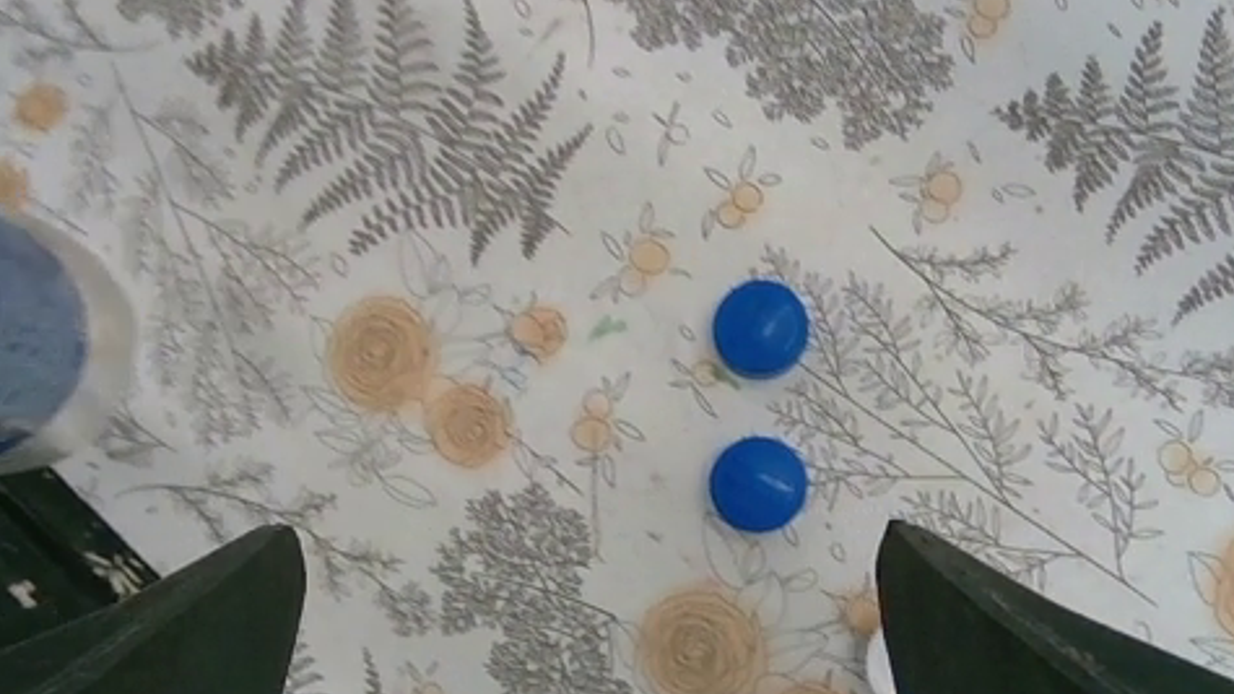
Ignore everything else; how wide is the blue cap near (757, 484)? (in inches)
1.2 in
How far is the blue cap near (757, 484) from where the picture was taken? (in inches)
12.3 in
